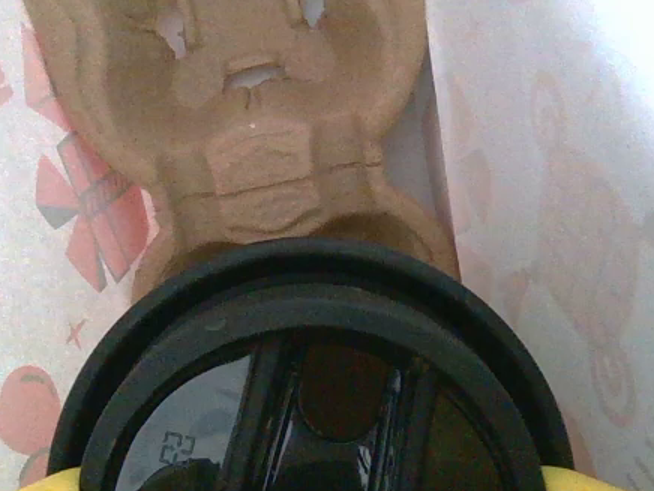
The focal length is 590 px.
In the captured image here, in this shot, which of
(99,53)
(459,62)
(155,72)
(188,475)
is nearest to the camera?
(188,475)

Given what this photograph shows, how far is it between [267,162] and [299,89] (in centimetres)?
2.9

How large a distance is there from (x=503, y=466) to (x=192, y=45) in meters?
0.170

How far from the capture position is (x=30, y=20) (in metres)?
0.162

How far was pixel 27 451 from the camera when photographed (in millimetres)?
126

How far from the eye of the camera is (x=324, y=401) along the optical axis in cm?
8.3

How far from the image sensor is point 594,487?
81 millimetres

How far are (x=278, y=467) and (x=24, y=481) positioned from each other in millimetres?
74

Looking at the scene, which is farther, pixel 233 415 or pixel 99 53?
pixel 99 53

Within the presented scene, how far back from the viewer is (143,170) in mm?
176

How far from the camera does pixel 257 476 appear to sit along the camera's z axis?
8.0 cm

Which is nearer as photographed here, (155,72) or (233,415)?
(233,415)

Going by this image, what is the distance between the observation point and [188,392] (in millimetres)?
81

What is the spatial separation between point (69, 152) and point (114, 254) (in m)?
0.035

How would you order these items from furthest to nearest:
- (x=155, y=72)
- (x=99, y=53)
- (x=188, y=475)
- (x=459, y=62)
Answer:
1. (x=155, y=72)
2. (x=99, y=53)
3. (x=459, y=62)
4. (x=188, y=475)

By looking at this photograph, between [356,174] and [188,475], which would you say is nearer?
[188,475]

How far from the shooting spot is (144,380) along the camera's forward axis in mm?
79

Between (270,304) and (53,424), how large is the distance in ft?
0.299

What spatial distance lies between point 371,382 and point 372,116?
0.105 meters

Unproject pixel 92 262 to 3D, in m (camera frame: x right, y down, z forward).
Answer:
(-0.070, 0.005, 0.173)

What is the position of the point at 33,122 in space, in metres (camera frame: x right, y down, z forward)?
(-0.078, -0.032, 0.155)

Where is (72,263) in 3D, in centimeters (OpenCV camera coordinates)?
(-7.2, 0.5, 16.3)

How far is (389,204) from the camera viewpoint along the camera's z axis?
0.179 meters
